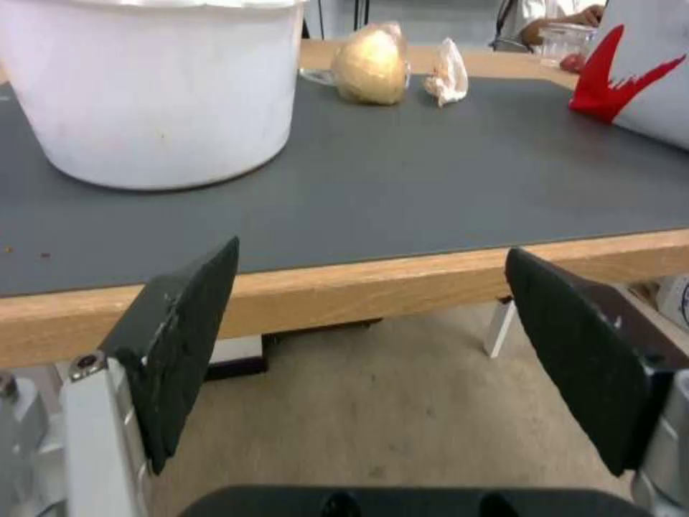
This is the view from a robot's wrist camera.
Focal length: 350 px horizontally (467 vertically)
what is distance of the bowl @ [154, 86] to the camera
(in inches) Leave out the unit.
7.4
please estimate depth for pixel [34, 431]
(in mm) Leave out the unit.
72
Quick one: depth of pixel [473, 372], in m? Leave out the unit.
1.178
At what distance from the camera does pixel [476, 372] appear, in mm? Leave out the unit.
1179
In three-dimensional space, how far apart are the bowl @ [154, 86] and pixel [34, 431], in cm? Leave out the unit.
15.6
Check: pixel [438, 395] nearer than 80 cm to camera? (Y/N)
N
